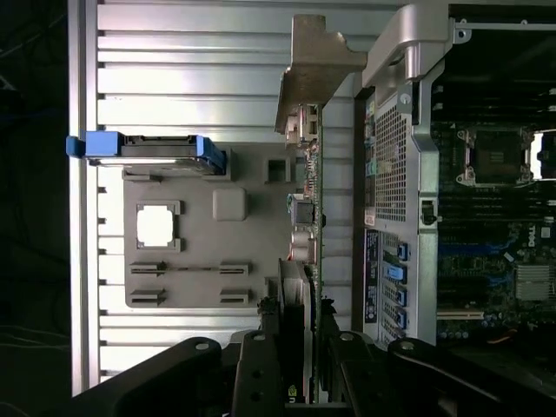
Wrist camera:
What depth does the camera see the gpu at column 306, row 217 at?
I'd estimate 15 cm.
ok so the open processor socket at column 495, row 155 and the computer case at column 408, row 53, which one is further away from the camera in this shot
The open processor socket is further away.
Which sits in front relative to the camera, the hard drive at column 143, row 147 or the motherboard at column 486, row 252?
That would be the hard drive.
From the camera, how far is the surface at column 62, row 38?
Around 125 cm.
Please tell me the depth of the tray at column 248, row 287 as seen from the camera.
About 44 cm from the camera.
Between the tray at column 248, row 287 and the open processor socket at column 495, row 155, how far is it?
Somewhere around 35 cm.
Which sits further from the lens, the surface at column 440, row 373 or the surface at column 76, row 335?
Farther: the surface at column 76, row 335
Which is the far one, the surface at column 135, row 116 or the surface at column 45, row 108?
Probably the surface at column 45, row 108.
